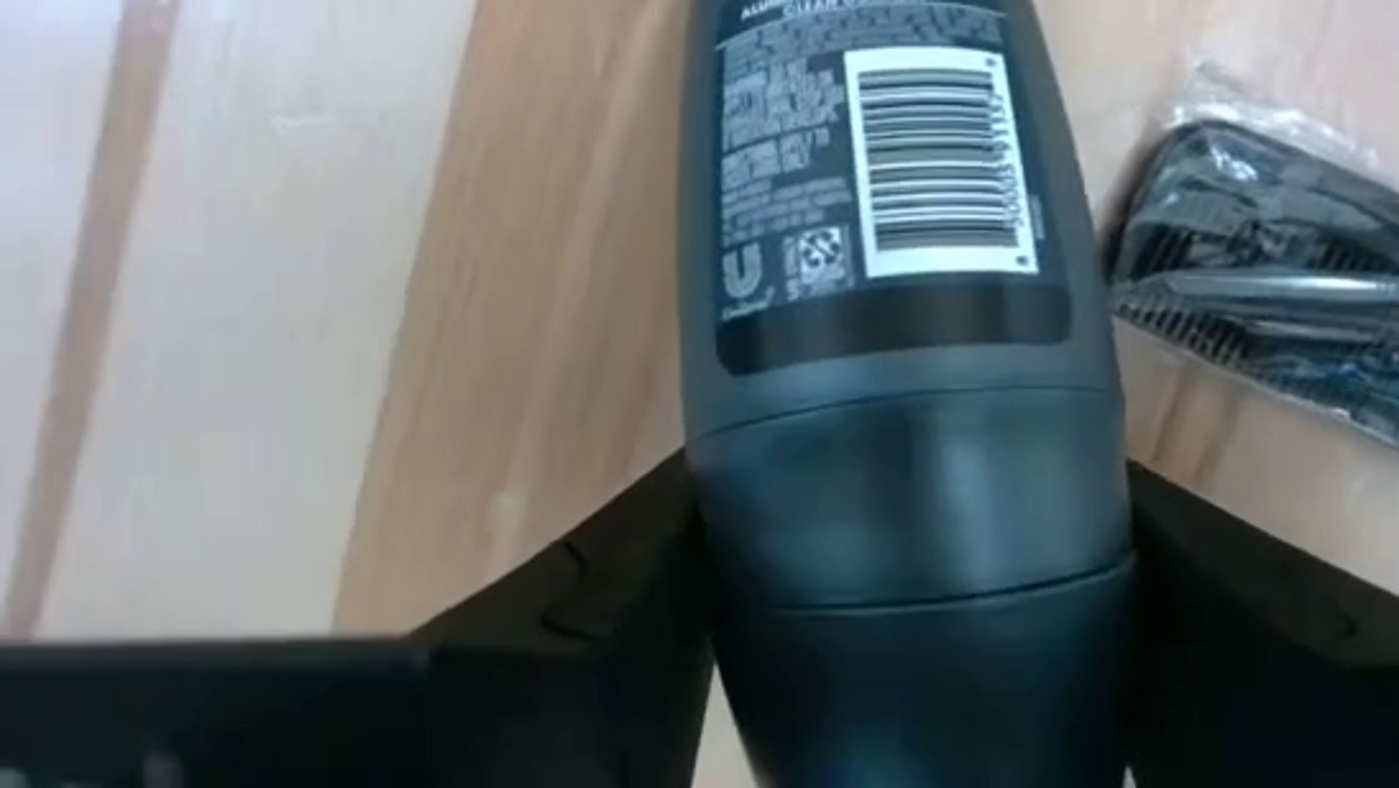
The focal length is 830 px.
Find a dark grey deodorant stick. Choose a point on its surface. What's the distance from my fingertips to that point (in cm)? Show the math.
Where the fingertips would meet: pixel (898, 473), depth ≈ 10.9 cm
Dark grey deodorant stick: pixel (881, 200), depth ≈ 7.6 cm
Forward = object depth − fingertip depth = 7.6 − 10.9 = -3.3 cm
Right of the fingertips ≈ -0.5 cm
Down from the fingertips ≈ -3.1 cm
Total distance = √(forward² + right² + down²) = √((-3.3)² + (-0.5)² + (-3.1)²) = 4.6 cm
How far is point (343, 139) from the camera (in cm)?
10.8
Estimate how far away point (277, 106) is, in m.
0.108
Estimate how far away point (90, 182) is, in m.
0.109
